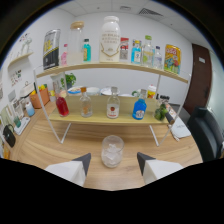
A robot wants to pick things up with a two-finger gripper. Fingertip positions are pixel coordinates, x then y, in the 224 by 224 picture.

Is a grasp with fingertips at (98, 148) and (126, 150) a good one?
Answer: Yes

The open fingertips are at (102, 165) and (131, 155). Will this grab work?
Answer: No

